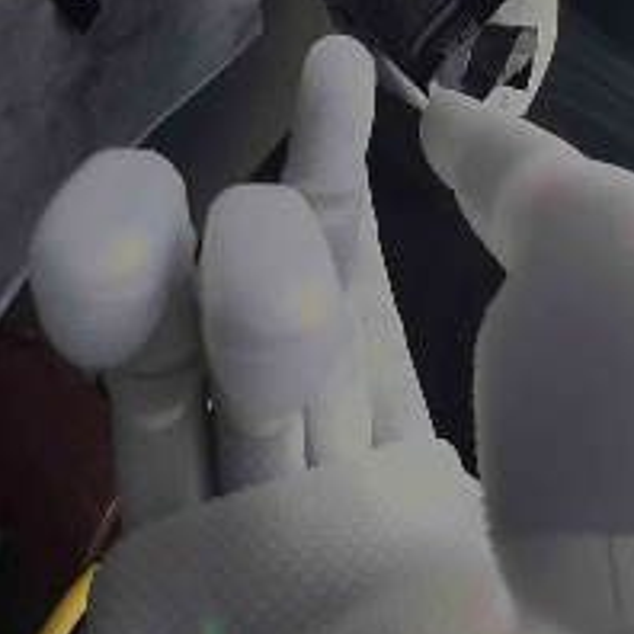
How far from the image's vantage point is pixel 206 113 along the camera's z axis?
0.334 m

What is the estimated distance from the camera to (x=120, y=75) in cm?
22.4

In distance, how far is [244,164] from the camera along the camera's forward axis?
0.443 m

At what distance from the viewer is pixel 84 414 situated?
0.215 metres

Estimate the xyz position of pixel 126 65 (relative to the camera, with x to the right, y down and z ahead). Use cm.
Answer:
(-11.6, -10.9, 22.4)

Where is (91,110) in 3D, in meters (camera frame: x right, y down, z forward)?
(-0.131, -0.085, 0.218)

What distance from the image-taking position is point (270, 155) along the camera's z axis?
0.483m

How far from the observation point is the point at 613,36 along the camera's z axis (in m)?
1.755

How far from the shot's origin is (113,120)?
0.237 m

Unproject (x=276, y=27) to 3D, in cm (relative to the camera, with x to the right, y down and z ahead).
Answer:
(-4.6, -20.8, 36.1)

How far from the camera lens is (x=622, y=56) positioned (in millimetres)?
1671

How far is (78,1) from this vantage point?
169mm
